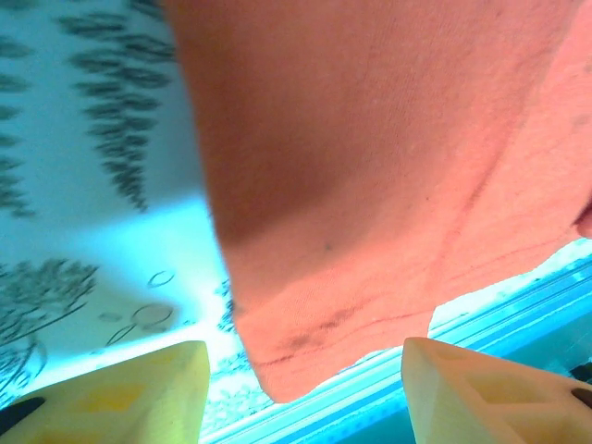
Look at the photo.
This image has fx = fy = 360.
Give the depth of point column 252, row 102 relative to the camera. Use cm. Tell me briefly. The distance between the lens and point column 252, row 102 is 6.1 cm.
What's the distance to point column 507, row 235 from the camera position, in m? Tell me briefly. The depth of point column 507, row 235 is 0.132 m.
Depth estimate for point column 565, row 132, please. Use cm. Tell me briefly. Point column 565, row 132 is at a depth of 10.4 cm.
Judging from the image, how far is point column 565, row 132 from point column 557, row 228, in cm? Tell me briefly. Point column 565, row 132 and point column 557, row 228 are 5.5 cm apart.
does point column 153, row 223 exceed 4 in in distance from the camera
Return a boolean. False
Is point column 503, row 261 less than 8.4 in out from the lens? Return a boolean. True
